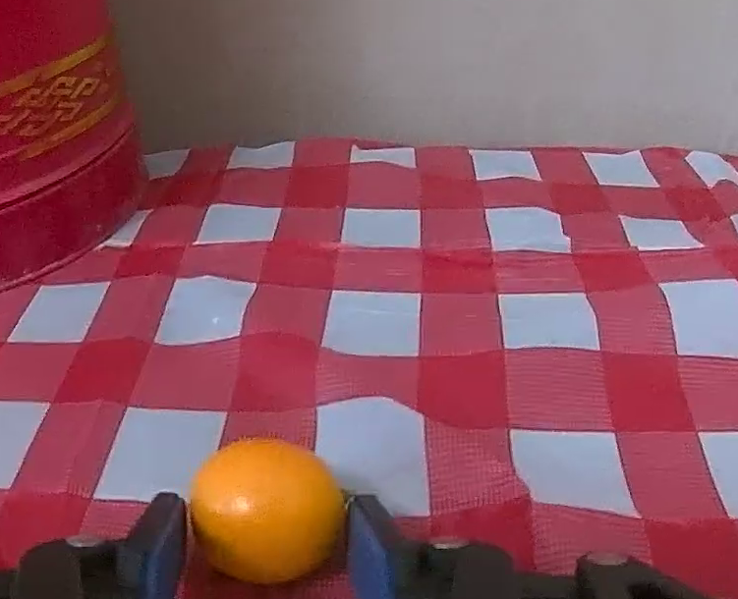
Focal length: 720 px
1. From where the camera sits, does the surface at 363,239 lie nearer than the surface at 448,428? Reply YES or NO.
NO.
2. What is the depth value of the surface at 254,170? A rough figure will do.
Around 34 centimetres.
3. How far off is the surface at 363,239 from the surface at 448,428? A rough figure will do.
Somewhere around 11 centimetres.
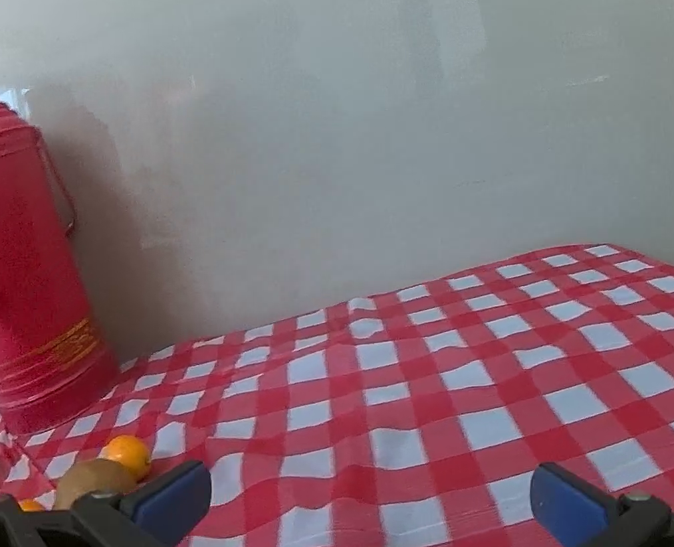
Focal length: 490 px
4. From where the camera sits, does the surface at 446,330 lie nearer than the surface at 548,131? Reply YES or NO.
YES.
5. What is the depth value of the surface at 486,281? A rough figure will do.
Around 51 centimetres.
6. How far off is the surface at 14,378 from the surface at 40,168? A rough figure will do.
Somewhere around 21 centimetres.
